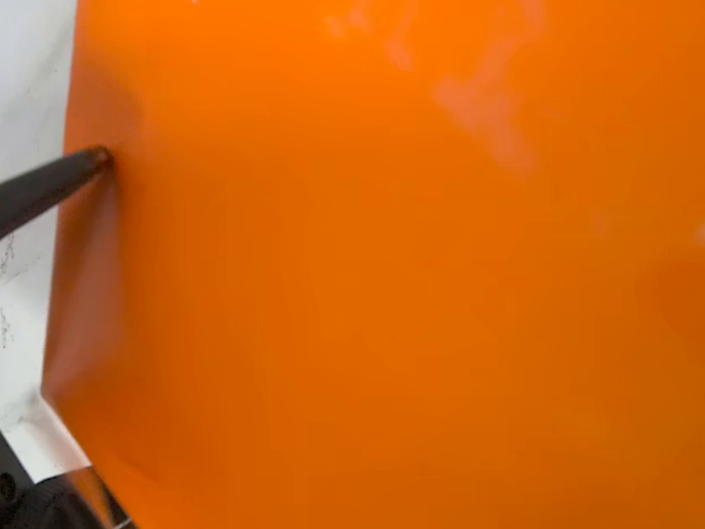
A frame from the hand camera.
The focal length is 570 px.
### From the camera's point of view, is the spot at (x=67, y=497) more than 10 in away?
No.

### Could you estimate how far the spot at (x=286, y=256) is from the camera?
It's 2.6 in away.

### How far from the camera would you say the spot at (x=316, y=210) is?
The spot at (x=316, y=210) sits about 2.5 in away.

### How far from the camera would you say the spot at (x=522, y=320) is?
Estimated at 2.1 in.

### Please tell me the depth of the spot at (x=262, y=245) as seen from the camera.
Around 2.7 in.

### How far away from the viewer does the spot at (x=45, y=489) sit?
That's 5.4 in.

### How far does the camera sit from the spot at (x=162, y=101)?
It's about 3.3 in away.

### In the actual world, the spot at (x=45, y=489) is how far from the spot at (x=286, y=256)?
Close to 4.7 in.

